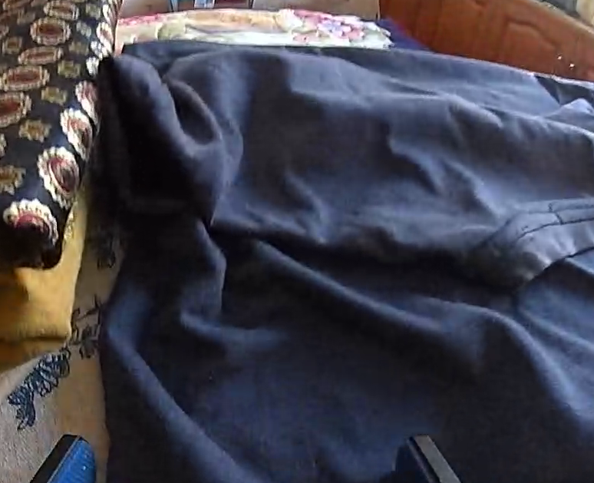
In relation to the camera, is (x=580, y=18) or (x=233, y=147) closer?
(x=233, y=147)

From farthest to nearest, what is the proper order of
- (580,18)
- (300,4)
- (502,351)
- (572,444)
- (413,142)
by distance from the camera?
1. (300,4)
2. (580,18)
3. (413,142)
4. (502,351)
5. (572,444)

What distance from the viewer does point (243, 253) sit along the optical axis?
0.161 meters

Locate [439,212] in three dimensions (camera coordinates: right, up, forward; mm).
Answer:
(57, 13, 186)

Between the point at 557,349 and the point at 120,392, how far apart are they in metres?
0.145

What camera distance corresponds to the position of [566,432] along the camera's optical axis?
118mm

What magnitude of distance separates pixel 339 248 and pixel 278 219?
24 mm

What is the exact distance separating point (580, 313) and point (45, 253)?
189 mm

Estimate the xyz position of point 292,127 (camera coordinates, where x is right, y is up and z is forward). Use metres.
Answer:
(-0.001, 0.048, 0.194)

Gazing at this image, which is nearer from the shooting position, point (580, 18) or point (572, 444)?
point (572, 444)

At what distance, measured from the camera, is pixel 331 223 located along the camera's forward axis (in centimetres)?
17.5

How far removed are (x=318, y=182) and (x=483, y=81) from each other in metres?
0.225

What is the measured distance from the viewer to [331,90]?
210 mm

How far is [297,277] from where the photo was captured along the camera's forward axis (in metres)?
0.155

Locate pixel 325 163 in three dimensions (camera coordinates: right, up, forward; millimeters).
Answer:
(12, 32, 191)

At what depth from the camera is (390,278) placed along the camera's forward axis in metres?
0.165

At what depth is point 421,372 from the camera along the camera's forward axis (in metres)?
0.139

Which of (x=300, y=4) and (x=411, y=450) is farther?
(x=300, y=4)

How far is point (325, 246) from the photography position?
0.166 meters

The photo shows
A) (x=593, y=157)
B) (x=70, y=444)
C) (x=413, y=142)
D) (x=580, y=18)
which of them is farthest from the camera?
(x=580, y=18)

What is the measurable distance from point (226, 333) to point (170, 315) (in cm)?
1.8

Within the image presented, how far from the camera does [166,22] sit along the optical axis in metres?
1.181

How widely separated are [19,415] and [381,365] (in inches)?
4.29
